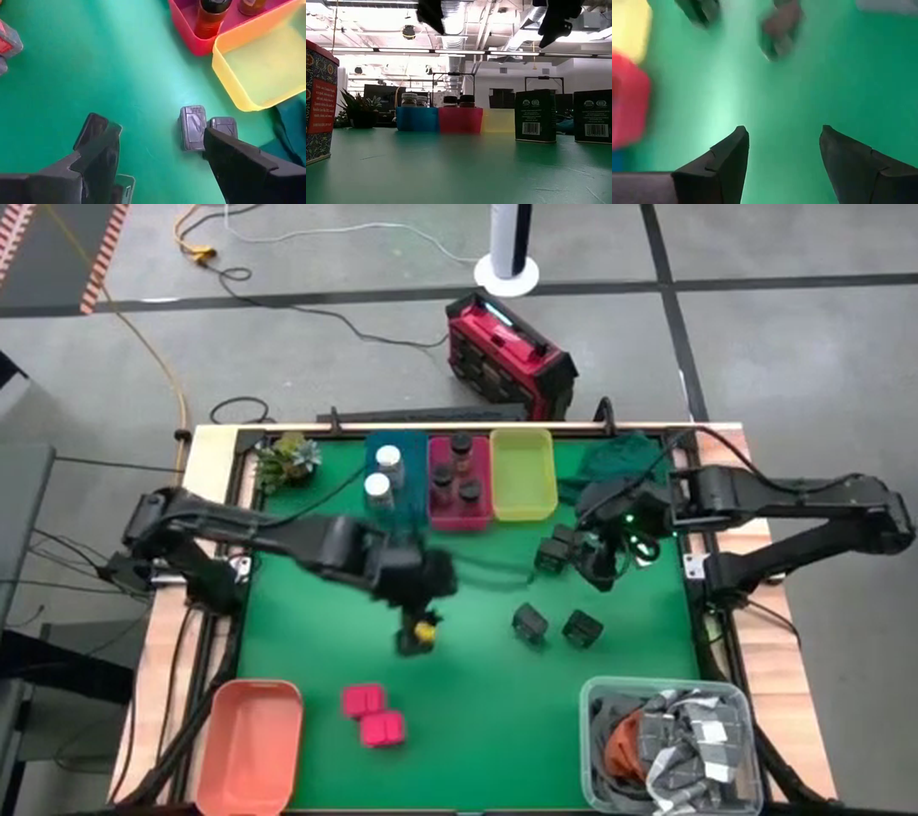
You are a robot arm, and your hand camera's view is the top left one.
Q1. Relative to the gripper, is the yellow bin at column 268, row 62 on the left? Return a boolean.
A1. false

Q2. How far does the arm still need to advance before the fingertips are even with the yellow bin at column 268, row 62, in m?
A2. 0.235 m

